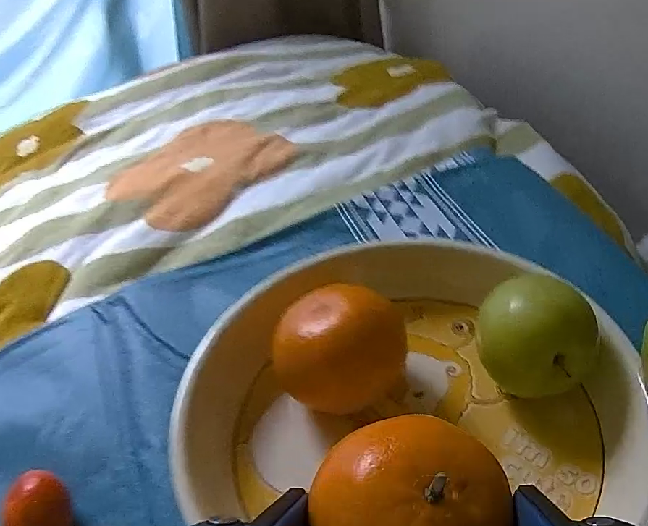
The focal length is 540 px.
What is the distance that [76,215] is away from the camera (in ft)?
2.46

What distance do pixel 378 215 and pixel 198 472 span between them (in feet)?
0.69

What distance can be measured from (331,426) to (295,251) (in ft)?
0.45

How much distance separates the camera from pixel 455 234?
1.083ft

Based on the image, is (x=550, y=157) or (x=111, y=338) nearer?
(x=111, y=338)

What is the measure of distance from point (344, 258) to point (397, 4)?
4.046 ft

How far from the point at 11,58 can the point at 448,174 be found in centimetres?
137.4

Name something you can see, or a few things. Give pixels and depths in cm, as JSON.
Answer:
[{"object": "orange", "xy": [410, 515], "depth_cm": 11.1}]

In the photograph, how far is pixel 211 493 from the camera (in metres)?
0.19

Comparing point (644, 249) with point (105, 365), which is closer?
point (105, 365)

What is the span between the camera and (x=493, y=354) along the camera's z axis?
21.5 centimetres

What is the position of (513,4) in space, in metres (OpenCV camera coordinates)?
(0.339, -0.525, 0.929)

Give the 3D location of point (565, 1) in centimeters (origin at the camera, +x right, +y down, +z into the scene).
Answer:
(39.3, -48.5, 80.9)

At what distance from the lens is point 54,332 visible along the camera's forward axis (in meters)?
0.31

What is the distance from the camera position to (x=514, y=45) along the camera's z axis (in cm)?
97.5

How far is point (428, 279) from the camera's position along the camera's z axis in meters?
0.28

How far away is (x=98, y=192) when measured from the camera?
2.610ft
